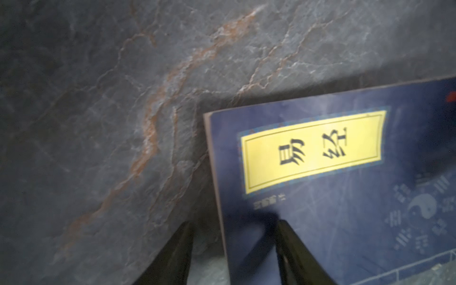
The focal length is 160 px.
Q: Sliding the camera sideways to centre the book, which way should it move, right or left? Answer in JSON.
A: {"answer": "right"}
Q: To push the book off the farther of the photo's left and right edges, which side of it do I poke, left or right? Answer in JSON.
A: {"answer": "right"}
